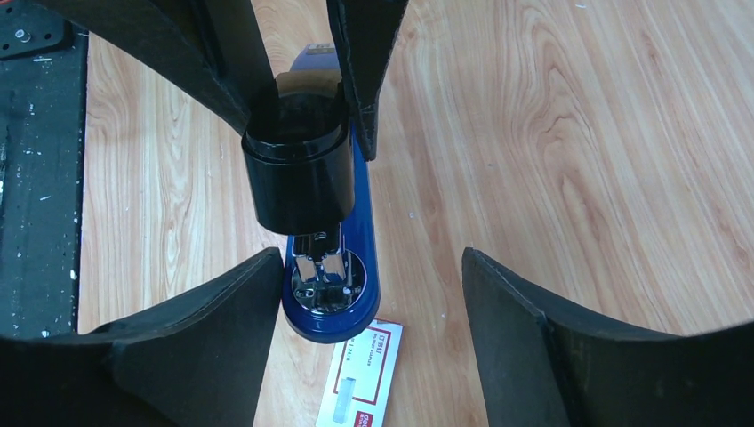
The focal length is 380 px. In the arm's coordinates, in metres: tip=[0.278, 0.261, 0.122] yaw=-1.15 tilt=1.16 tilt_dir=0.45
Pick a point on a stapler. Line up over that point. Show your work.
Stapler: at (298, 183)
Spot straight below the gripper: (357, 257)
Error right in the picture ≈ -0.006 m
Error up in the picture ≈ 0.007 m
Picture right, in the arm's axes = (cos(yaw), sin(yaw)) = (cos(-1.15), sin(-1.15)) = (0.408, -0.913)
Picture up, in the arm's axes = (-sin(yaw), cos(yaw)) = (0.913, 0.408)
Move = error right × picture right + error up × picture up = -0.006 × (0.408, -0.913) + 0.007 × (0.913, 0.408) = (0.004, 0.008) m
Goal = tip + move = (0.278, 0.261) + (0.004, 0.008) = (0.282, 0.269) m
Distance to move = √(0.004² + 0.008²) = 0.009 m
Lined up already (within 0.02 m)? 0.009 < 0.02, so yes
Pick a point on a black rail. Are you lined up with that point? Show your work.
Black rail: at (41, 196)
Spot straight below the gripper: (357, 257)
Error right in the picture ≈ -0.270 m
Error up in the picture ≈ 0.072 m
Picture right, in the arm's axes = (cos(yaw), sin(yaw)) = (cos(-1.15), sin(-1.15)) = (0.408, -0.913)
Picture up, in the arm's axes = (-sin(yaw), cos(yaw)) = (0.913, 0.408)
Move = error right × picture right + error up × picture up = -0.270 × (0.408, -0.913) + 0.072 × (0.913, 0.408) = (-0.044, 0.276) m
Goal = tip + move = (0.278, 0.261) + (-0.044, 0.276) = (0.234, 0.537) m
Distance to move = √((-0.044)² + 0.276²) = 0.279 m
Lined up (within 0.02 m)? 0.279 ≥ 0.02, so no
